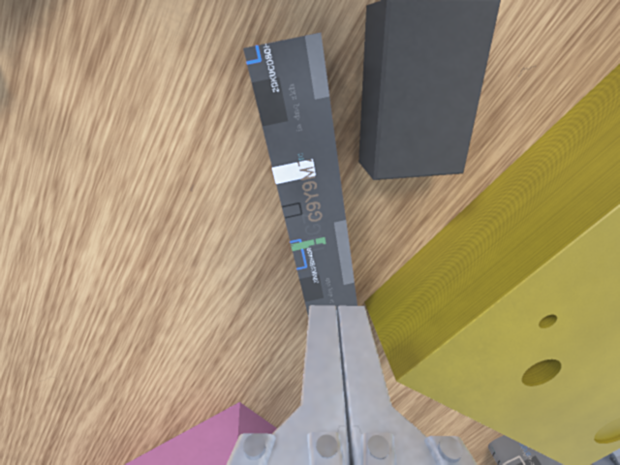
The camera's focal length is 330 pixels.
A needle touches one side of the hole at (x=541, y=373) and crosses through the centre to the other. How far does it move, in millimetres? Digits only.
22
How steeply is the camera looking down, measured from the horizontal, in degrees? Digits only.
59
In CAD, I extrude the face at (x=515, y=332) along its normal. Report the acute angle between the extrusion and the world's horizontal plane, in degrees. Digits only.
90
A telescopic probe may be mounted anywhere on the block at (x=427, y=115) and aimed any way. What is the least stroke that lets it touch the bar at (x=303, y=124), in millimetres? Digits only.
13
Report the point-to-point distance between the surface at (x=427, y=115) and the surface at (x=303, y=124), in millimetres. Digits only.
50
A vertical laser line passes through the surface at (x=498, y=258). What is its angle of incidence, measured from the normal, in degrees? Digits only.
90
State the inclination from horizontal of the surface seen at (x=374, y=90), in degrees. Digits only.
90
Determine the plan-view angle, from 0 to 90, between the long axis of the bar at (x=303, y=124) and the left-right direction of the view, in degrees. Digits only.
80
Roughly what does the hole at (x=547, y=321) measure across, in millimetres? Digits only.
9
